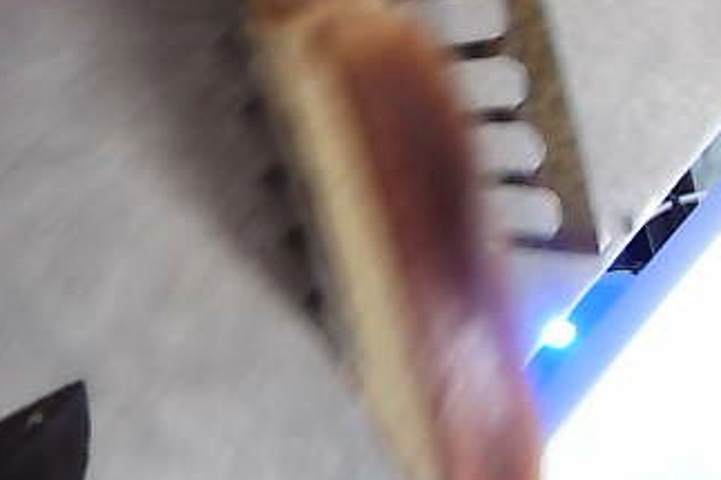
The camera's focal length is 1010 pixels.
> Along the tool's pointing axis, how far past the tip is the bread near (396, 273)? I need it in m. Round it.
about 0.06 meters
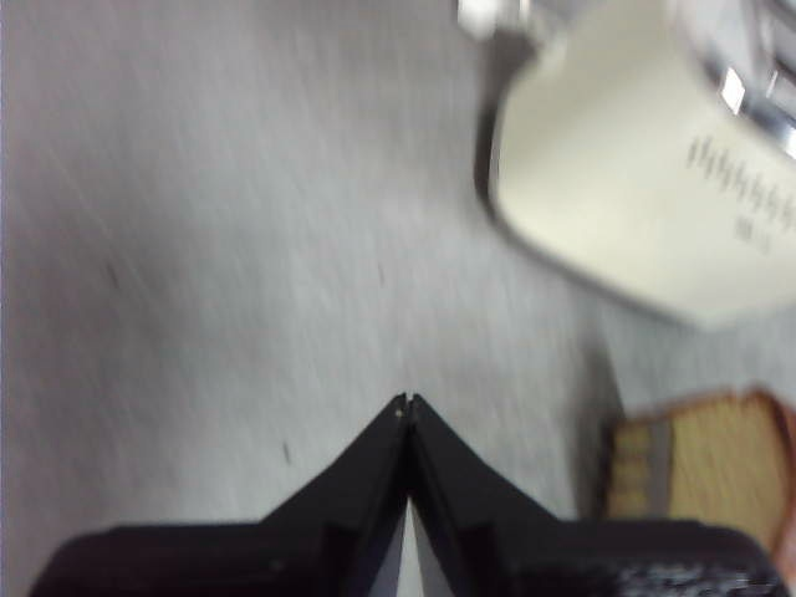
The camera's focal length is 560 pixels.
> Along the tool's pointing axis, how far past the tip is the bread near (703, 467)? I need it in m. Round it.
about 0.16 meters
